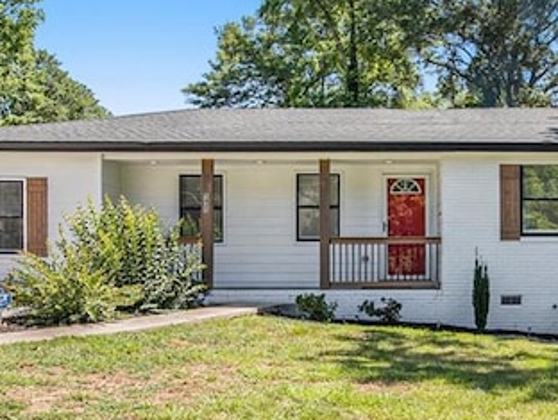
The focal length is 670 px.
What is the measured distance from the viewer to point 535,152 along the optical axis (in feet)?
36.9

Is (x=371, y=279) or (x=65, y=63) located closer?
(x=371, y=279)

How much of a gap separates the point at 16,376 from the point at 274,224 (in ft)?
25.4

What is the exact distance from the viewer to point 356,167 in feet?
43.7

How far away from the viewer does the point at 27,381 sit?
5933 millimetres

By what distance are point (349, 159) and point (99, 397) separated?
26.3 feet

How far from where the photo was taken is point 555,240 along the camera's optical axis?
1124 cm

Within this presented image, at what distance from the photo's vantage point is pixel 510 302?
36.8 feet

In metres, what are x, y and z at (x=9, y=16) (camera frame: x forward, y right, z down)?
(32.84, -11.86, -8.57)

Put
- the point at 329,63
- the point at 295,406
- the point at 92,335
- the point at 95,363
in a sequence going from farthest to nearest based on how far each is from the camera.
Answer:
the point at 329,63
the point at 92,335
the point at 95,363
the point at 295,406

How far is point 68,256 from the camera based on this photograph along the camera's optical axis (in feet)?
30.3

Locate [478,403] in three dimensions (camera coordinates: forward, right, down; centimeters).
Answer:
(544, 171, 166)

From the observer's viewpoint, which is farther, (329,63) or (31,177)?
(329,63)

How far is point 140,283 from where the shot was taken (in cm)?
1028

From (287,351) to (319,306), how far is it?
3.33 meters

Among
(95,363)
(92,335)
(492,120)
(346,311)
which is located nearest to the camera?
(95,363)

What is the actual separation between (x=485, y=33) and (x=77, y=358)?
24.2m

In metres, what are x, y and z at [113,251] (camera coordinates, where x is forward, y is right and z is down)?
(10.00, -2.33, 0.62)

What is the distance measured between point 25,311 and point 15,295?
0.52 m

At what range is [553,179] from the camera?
11.6m

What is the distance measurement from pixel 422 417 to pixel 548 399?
1443mm

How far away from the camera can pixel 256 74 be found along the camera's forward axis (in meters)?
30.9

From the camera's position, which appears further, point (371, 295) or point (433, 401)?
point (371, 295)
